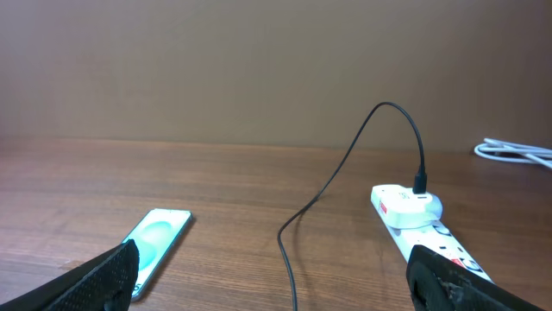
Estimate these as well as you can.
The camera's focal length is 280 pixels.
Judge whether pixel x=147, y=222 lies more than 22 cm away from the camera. yes
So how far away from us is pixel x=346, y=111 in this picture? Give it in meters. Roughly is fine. roughly 0.60 m
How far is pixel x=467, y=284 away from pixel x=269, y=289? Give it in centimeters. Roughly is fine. roughly 26 cm
